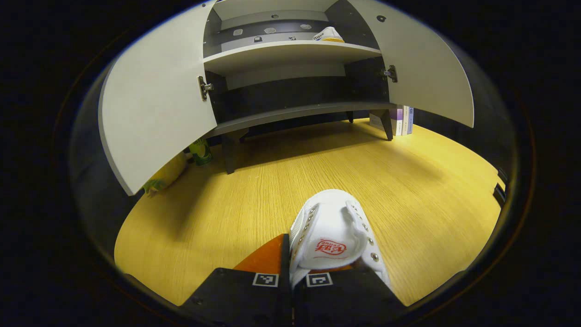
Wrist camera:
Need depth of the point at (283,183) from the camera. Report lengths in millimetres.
It's about 285 millimetres away.
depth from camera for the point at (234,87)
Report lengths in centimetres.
About 46.8 centimetres from the camera.
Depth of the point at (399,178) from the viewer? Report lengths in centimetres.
23.4 centimetres.
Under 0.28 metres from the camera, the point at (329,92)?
No
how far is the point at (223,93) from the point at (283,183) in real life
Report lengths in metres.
Best guess: 0.391 metres.
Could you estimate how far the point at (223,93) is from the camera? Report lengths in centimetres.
Approximately 40.5 centimetres.
